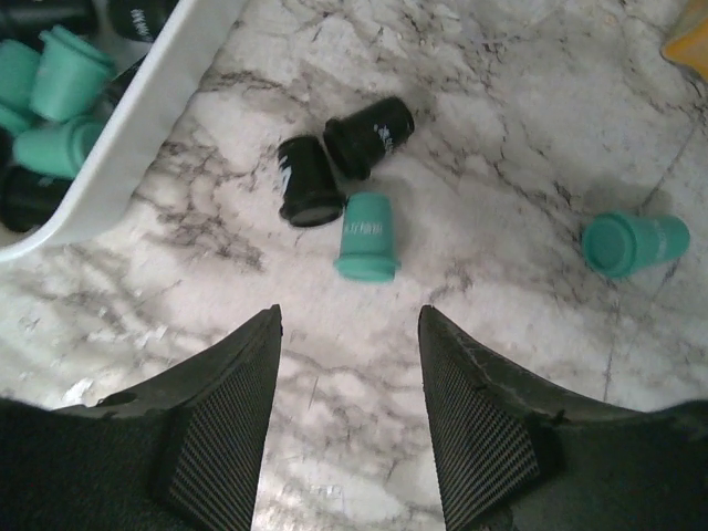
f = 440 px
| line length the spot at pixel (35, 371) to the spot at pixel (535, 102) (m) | 0.333 |
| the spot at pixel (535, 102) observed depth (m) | 0.248 |
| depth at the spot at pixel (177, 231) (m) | 0.252 |
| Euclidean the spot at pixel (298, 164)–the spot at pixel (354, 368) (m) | 0.119 |
